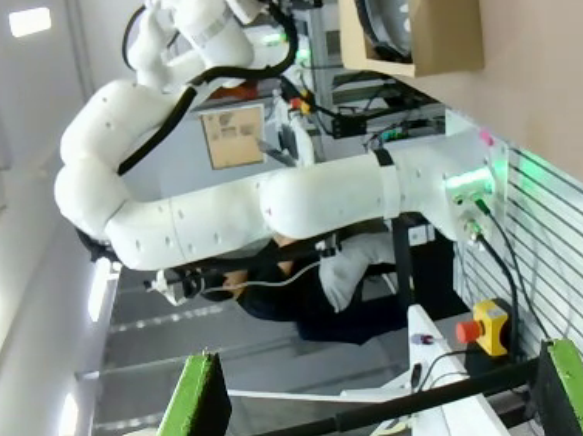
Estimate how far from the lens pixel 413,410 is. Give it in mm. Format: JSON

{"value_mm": 622}

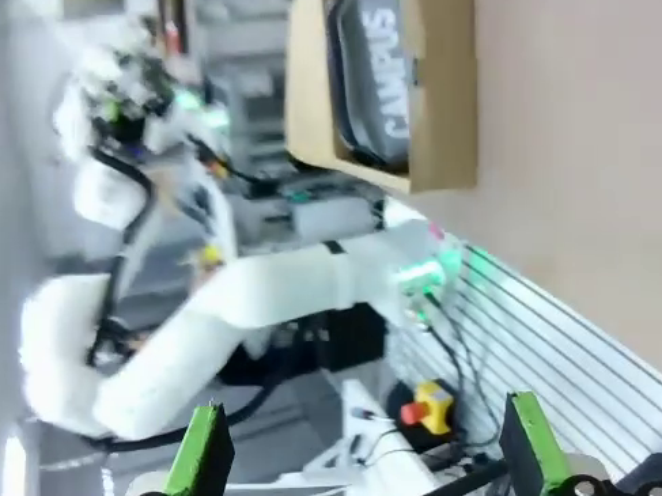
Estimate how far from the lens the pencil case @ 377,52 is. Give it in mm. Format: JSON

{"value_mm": 541}

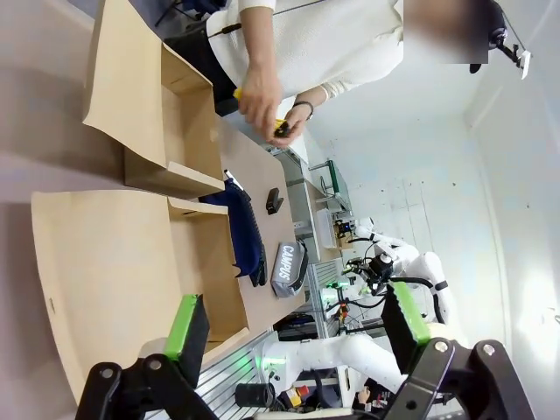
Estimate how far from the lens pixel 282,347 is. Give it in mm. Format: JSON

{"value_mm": 1071}

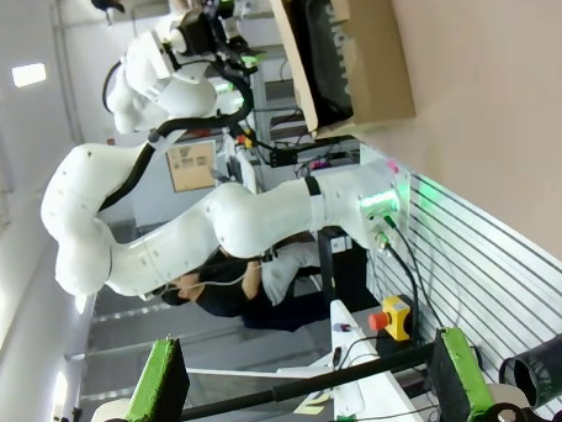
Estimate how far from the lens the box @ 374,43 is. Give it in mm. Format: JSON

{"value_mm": 574}

